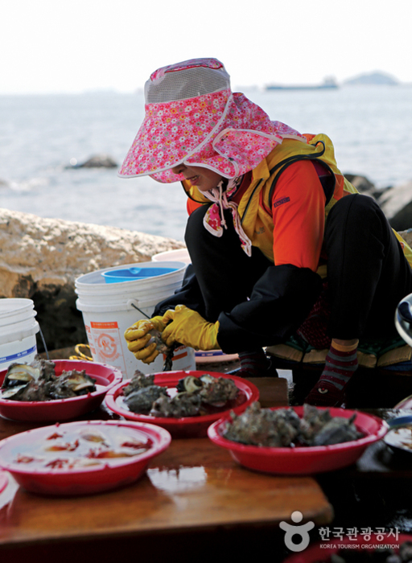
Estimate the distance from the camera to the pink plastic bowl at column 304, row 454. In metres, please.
1.41
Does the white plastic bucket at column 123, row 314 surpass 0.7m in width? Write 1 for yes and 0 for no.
0
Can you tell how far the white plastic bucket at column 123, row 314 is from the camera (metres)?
2.27
